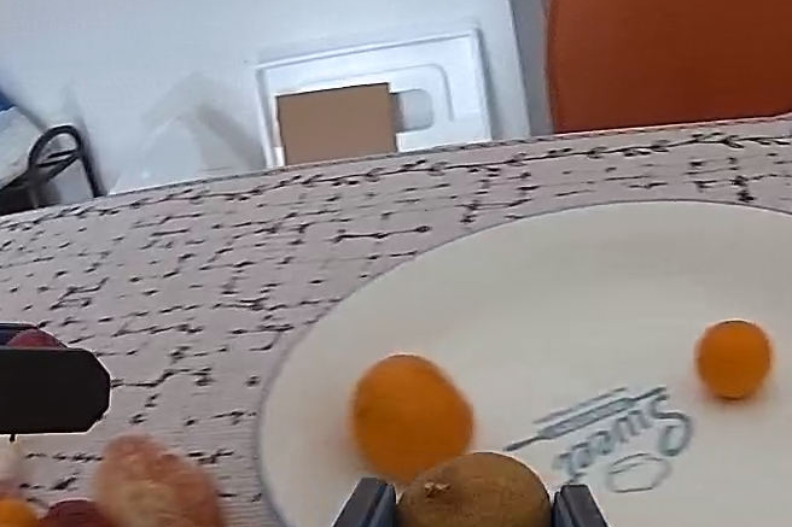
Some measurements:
Operator: In which direction, right or left, would the small orange at (733, 359) travel across the frame if it were taken away from the middle?
Robot: Right.
Operator: If the image were mirrored left to right before planning, on which side, left or right, would the small orange at (733, 359) appear?
Robot: Left.
